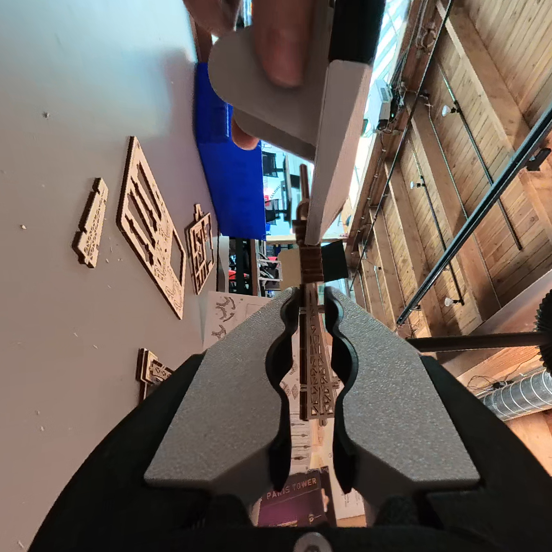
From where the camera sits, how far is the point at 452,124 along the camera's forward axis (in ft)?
15.553

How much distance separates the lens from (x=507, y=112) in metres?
3.422

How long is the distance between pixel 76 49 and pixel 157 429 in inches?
9.47

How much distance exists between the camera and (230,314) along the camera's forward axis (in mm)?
520

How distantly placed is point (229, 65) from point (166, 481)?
0.136 metres

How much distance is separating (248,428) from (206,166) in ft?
2.004

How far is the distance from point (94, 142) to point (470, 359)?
3.815 m

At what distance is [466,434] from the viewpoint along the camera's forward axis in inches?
2.51

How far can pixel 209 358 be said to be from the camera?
93 mm

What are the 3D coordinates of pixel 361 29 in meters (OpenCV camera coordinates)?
(0.028, -0.075, 0.115)

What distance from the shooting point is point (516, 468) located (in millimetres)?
56

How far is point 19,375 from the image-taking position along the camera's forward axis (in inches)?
5.74

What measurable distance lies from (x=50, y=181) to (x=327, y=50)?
144mm

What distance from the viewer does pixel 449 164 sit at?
4.827 m

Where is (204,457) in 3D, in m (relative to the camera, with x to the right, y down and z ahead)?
(-0.014, 0.037, 0.065)

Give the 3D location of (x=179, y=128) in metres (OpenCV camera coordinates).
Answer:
(-0.117, -0.182, 0.479)

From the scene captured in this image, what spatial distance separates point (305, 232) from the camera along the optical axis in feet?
0.490
